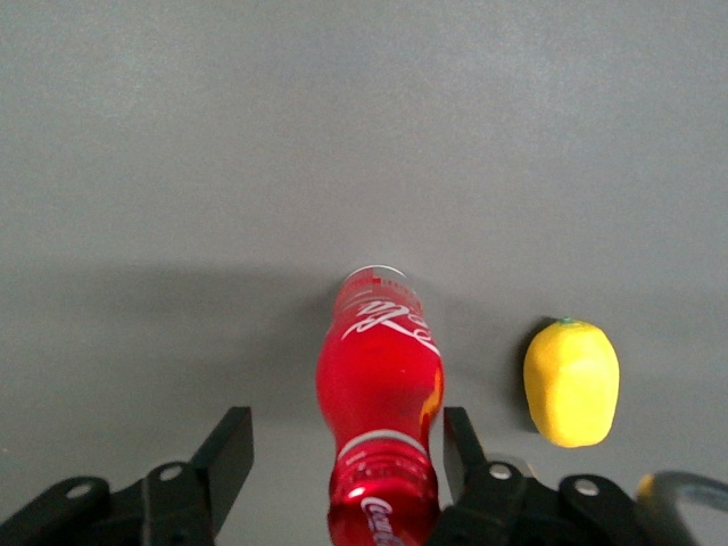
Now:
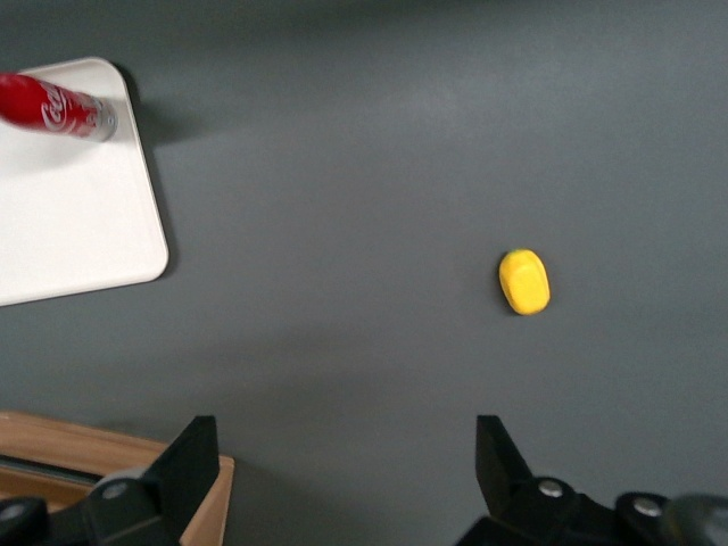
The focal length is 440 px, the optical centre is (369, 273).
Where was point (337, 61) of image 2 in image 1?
out of view
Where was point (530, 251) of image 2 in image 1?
[601, 332]
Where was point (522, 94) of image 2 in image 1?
[667, 19]
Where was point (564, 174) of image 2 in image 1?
[694, 200]
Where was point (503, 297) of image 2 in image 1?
[522, 400]
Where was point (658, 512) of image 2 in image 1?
on the gripper
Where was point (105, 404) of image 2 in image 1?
out of view
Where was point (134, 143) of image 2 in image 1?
out of view
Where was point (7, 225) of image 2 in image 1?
out of view
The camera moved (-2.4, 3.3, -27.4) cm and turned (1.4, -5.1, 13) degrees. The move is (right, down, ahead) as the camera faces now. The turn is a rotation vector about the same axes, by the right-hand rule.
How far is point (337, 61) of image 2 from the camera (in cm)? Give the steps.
In image 1: out of view, so can't triangulate
Depth by eye ≈ 51.0 cm
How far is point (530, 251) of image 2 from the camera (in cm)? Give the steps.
In image 1: (601, 332)
Lens distortion: small
Corrected for the turn = (601, 332) rotated by (-1.4, 5.1, -13) degrees = (663, 285)
Disparity in x = 663 - 530 = 133 px
Pixels from centre = 663 - 369 = 294 px
Depth = (focal length · move right - pixels from centre · move ahead) / disparity = (440 · (-2.4) - 294 · (-27.4)) / 133 = (-1056 - (-8055.6)) / 133 = 6999.6 / 133 = 52.6 cm
